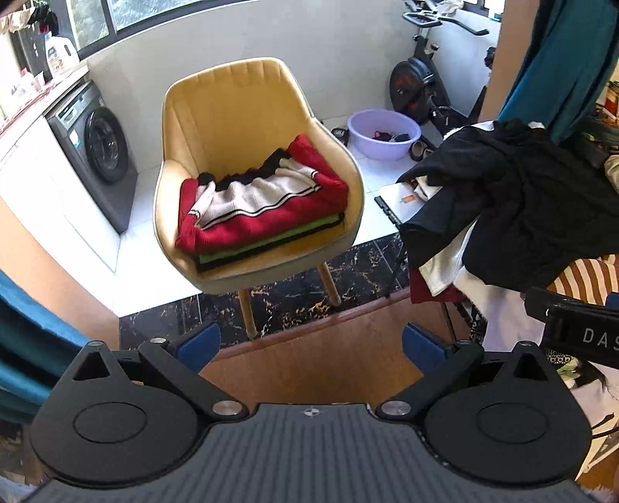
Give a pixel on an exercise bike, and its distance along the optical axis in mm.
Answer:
(426, 85), 1408 mm

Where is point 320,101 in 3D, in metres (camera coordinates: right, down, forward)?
(0.056, -1.102, 1.868)

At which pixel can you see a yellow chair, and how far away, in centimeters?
(228, 101), 75.1 centimeters

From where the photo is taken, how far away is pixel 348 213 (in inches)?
29.93

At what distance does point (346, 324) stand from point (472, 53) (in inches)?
70.86

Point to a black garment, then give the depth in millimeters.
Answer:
(515, 194), 501 millimeters

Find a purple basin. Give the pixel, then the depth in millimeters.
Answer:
[383,134], 1775 millimeters

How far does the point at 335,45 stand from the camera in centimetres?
154.0

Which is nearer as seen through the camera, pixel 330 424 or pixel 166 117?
pixel 330 424

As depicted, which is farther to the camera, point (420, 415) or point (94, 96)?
point (94, 96)

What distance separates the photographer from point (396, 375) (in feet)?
3.12

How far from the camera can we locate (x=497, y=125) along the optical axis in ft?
1.91

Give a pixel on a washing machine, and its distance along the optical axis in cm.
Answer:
(93, 151), 103.6 cm

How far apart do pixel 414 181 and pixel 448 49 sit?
1424 mm

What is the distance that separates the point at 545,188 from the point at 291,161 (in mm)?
687

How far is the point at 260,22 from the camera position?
129.3 cm

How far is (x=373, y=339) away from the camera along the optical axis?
3.416 ft

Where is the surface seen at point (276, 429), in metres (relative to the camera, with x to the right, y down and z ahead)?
(-0.008, 0.038, 0.053)

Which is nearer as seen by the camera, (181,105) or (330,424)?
(330,424)

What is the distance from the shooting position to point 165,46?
3.926 ft

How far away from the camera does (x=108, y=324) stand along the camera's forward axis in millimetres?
972

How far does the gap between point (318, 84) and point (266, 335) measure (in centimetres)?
166.7
